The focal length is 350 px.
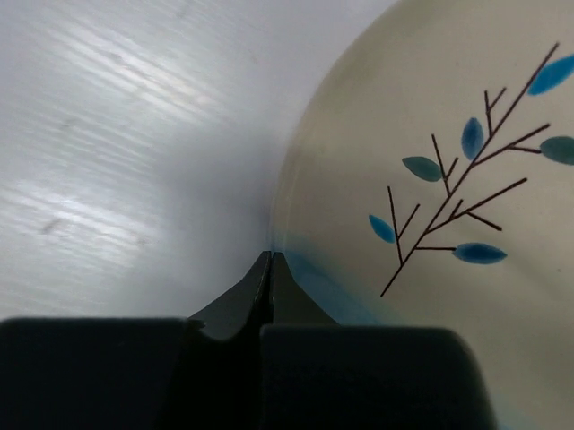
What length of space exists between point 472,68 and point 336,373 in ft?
0.566

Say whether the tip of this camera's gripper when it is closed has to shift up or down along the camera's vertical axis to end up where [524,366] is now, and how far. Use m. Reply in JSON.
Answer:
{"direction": "down", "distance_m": 0.076}

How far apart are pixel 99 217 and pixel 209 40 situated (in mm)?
78

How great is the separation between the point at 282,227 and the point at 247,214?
16mm

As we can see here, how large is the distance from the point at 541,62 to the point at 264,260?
0.531 feet

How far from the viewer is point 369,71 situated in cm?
14.8

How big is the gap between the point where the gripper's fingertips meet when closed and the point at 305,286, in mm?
23

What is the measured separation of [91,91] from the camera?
12.4 cm

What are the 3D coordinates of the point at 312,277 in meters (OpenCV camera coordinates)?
(0.012, 0.028, 0.161)

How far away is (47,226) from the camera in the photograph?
0.424 feet

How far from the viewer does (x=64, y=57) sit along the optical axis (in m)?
0.119

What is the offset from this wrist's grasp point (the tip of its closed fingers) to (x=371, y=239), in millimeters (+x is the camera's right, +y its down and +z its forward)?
(47, -7, 17)

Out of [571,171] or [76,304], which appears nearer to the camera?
[76,304]

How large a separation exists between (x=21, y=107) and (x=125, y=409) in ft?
0.428

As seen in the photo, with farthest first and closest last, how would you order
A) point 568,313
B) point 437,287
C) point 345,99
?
1. point 568,313
2. point 437,287
3. point 345,99

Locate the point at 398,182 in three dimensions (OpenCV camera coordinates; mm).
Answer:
(52, -16, 163)

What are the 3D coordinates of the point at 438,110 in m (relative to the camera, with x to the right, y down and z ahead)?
(0.070, -0.049, 0.160)

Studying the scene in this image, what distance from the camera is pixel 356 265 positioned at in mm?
167

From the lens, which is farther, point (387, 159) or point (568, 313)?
point (568, 313)

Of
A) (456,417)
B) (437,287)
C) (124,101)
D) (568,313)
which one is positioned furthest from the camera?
(568,313)

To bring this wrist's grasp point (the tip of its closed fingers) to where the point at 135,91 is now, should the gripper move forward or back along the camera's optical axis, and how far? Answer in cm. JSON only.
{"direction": "back", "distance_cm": 2.2}

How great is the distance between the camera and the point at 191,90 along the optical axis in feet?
0.431

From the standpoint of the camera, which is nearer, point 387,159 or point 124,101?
point 124,101

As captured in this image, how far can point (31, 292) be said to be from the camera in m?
0.133

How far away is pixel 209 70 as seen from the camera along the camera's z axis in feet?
0.430

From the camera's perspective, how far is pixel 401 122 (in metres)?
0.156

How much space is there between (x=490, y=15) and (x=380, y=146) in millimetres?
76
